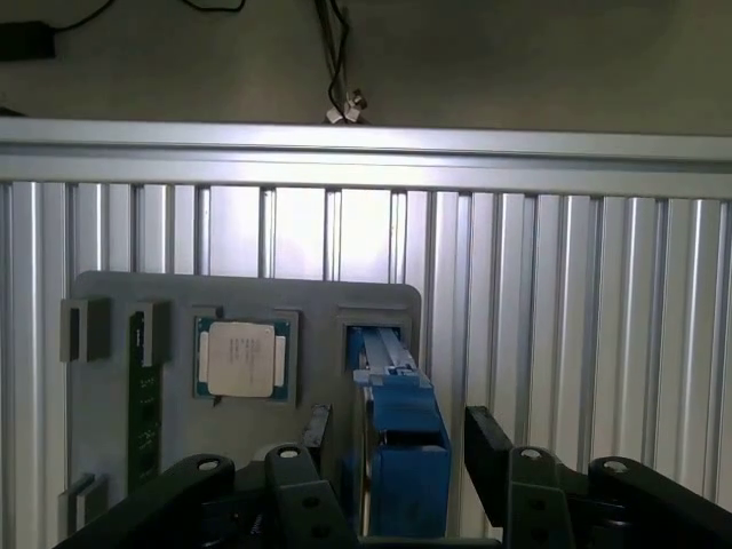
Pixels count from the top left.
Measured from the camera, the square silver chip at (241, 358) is 0.251 metres away.
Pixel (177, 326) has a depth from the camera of 0.263 metres.
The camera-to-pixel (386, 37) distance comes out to 1.050 metres.
